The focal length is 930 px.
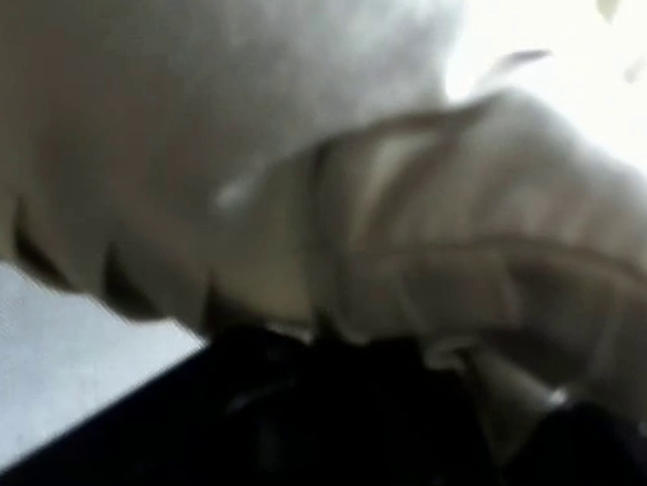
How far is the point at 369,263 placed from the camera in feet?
0.33

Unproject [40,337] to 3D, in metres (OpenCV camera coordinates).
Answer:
(-0.105, 0.035, 0.339)

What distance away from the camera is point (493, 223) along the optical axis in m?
0.09

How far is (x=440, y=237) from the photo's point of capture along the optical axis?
94 mm

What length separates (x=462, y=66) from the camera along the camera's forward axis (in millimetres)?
94

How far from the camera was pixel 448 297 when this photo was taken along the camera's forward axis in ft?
0.32

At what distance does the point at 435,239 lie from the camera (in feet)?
0.31

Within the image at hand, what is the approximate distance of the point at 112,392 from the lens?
1.257ft

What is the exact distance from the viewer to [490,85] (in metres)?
0.09

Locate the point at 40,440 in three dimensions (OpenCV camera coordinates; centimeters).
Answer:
(-11.5, 8.0, 37.0)

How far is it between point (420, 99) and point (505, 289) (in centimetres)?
2.0
